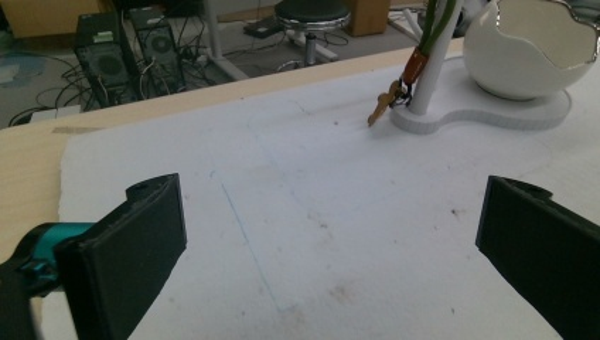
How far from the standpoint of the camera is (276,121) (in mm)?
353

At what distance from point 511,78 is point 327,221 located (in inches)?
10.85

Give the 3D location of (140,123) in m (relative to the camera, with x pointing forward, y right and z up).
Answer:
(0.340, -0.177, 0.051)

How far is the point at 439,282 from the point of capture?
0.217 metres

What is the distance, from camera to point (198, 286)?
0.210m

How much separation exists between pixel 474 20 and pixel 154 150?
39.1 centimetres

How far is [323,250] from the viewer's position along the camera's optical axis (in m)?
0.234

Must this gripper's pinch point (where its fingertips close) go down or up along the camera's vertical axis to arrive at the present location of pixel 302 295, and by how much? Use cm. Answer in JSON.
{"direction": "down", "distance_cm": 7.8}

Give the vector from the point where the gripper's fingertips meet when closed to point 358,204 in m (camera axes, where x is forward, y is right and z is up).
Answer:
(0.154, 0.041, -0.023)

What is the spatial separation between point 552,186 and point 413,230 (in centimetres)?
15.7

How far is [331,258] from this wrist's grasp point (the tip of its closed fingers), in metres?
0.130

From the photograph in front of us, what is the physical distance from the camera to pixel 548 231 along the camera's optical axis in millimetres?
70

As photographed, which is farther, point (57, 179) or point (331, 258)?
point (57, 179)

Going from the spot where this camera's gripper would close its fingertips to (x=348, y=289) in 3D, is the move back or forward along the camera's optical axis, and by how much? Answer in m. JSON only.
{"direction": "forward", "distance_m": 0.098}

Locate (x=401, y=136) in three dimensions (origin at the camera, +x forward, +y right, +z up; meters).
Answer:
(0.339, 0.111, 0.037)

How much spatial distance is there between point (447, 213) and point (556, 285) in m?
0.208

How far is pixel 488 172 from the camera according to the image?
303 mm

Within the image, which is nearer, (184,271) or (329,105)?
(184,271)

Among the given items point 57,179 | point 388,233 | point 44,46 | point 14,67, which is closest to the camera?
point 388,233

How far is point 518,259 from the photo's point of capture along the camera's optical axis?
3.08 inches

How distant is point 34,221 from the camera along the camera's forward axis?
0.263 metres

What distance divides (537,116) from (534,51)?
0.258 ft

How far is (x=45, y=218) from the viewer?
0.266 metres

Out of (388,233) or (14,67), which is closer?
(388,233)

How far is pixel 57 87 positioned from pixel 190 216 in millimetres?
1903

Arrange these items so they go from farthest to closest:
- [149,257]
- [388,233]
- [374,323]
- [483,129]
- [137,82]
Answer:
[137,82] → [483,129] → [388,233] → [374,323] → [149,257]

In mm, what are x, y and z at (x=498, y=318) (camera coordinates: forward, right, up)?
(201, 131, -98)
